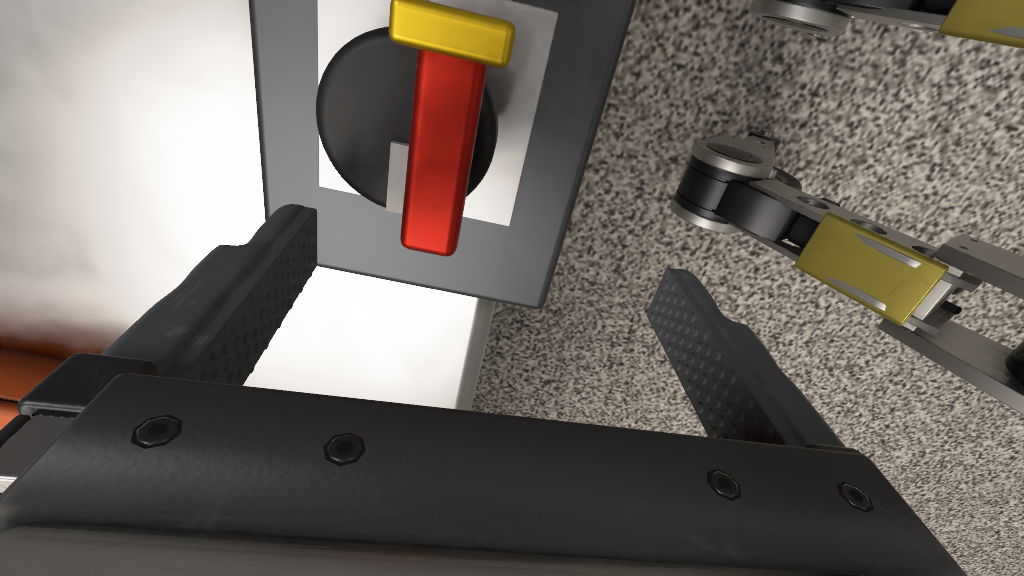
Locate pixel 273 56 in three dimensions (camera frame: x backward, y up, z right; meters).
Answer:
(-0.155, 0.076, -0.079)

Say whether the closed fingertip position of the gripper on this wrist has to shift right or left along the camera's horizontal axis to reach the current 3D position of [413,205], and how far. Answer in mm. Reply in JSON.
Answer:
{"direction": "left", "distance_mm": 21}

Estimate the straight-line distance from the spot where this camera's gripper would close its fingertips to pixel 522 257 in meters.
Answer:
0.040

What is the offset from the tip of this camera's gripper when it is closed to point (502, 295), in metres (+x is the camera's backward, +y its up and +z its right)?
(-0.049, -0.010, 0.001)

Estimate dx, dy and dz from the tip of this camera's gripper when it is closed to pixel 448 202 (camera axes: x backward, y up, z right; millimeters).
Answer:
(30, 15, -11)

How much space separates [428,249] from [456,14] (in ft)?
0.190

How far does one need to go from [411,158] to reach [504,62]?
3.3 cm

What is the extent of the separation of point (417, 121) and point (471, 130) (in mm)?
13

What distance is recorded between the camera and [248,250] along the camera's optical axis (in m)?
0.110

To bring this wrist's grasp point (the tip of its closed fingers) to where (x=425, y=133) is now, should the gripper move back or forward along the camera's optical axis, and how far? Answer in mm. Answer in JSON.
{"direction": "back", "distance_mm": 40}

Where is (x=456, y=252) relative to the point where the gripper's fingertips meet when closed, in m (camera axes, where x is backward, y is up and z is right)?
(-0.038, 0.007, -0.017)

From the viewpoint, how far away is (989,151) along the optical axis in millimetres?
1003

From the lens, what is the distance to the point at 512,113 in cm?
16.0

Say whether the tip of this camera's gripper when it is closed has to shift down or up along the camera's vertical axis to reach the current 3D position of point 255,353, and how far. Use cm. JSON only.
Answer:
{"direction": "down", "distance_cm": 2.2}

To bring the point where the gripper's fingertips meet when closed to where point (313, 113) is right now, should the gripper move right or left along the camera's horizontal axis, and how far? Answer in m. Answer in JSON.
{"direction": "left", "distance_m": 0.064}

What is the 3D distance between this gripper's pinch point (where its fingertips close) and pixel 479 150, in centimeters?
3.7

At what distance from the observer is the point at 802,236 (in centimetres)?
53.5

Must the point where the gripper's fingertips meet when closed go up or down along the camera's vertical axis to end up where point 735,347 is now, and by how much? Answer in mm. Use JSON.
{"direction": "down", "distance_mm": 22}

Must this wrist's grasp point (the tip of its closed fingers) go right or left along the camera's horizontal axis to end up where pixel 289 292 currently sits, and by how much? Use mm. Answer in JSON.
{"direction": "left", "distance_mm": 53}

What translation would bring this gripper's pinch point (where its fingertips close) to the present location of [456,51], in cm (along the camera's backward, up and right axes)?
(5.4, 4.2, -0.6)
